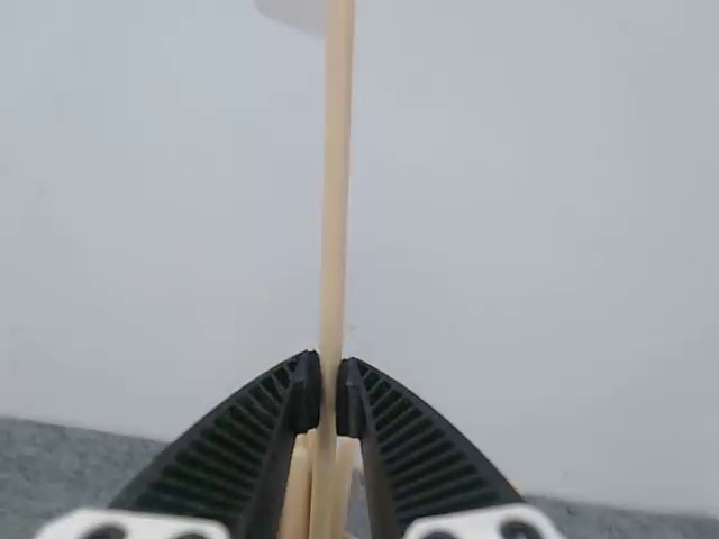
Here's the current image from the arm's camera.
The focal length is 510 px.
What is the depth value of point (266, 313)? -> 37.0 cm.
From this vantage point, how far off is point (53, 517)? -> 31.1 cm.
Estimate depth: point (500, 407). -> 41.7 cm.
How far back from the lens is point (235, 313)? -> 36.7 cm.
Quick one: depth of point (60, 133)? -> 32.1 cm.
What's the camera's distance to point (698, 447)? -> 46.0 cm.
